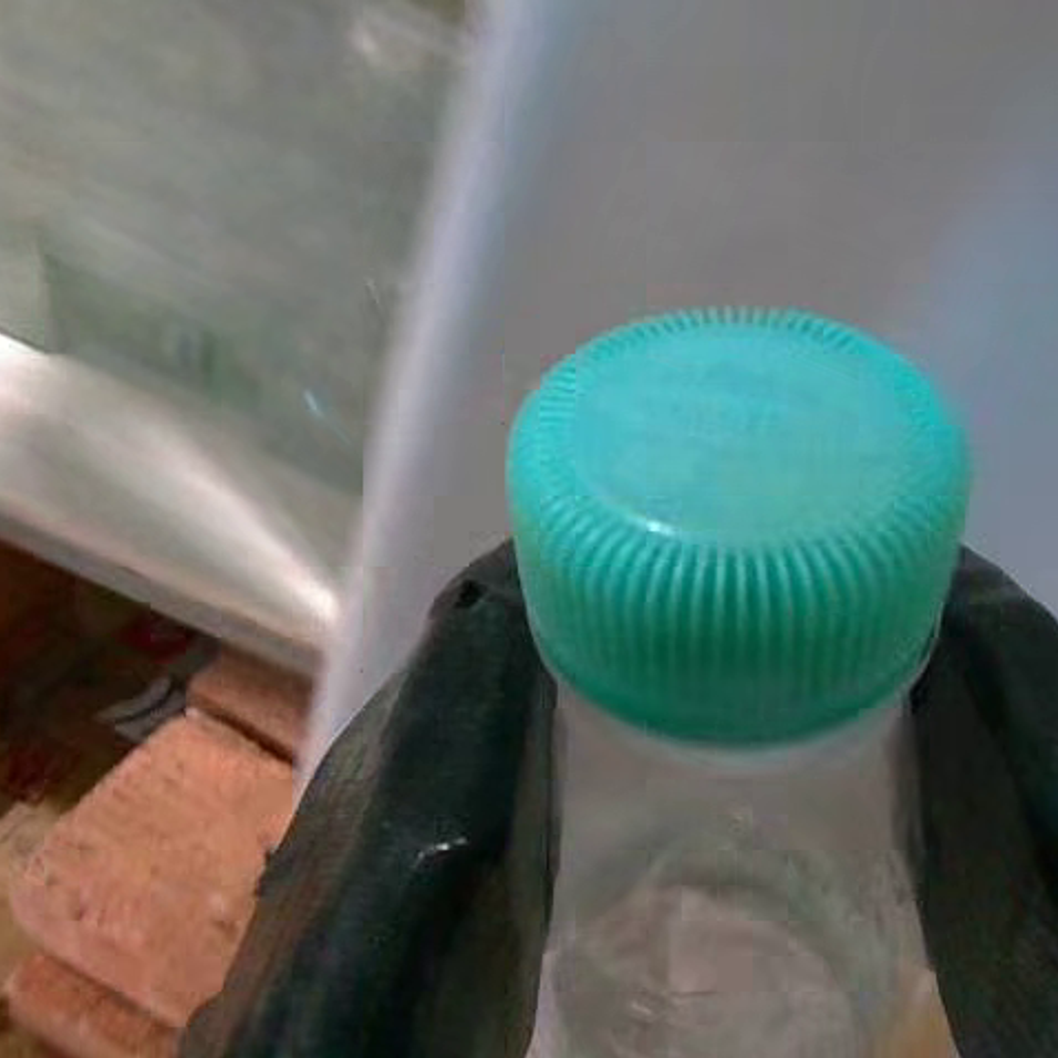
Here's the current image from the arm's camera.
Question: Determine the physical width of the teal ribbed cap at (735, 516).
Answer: 3.4 cm

